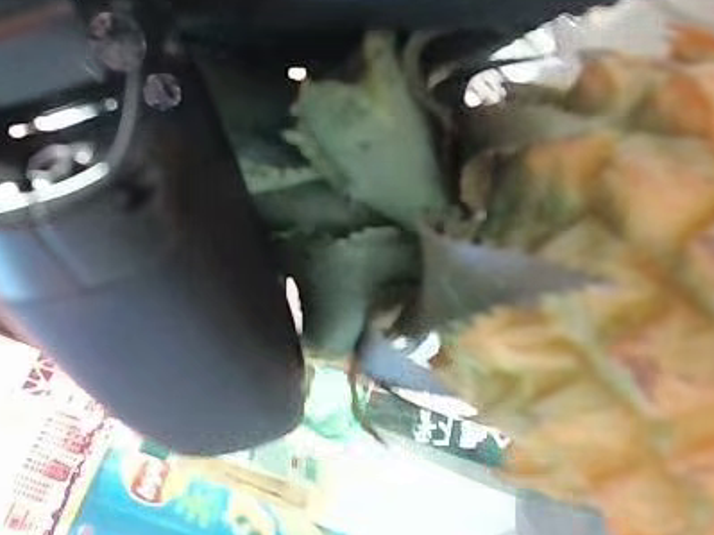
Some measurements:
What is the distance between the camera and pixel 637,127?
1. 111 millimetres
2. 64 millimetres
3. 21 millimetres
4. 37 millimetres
2.
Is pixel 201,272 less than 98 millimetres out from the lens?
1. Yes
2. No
1.
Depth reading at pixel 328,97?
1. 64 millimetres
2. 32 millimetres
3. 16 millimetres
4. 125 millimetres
1.
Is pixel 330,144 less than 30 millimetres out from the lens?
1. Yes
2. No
2.
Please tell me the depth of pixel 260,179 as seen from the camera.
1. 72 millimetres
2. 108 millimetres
1.
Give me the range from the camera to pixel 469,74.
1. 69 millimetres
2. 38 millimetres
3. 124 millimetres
1.
